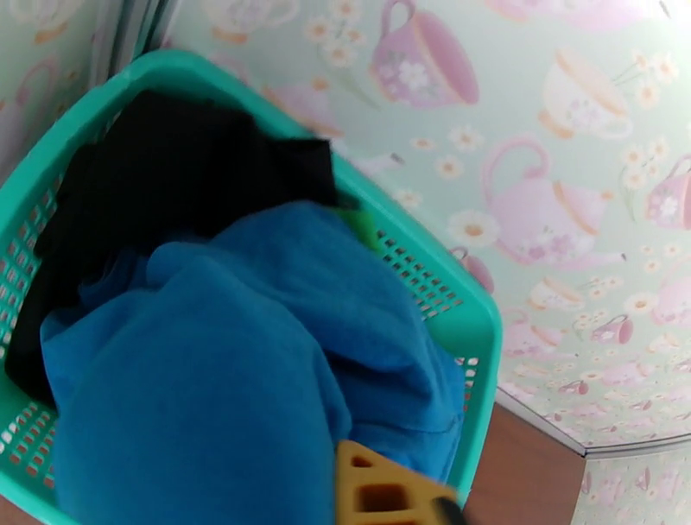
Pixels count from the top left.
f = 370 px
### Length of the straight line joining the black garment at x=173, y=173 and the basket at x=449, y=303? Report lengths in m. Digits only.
0.230

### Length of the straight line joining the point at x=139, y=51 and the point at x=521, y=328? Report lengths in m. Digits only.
0.401

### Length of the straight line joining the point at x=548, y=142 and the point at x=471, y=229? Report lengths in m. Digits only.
0.094

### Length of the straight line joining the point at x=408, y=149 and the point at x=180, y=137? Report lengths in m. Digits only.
0.130

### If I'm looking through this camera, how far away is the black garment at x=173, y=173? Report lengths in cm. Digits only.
16.0

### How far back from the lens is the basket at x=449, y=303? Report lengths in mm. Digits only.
290

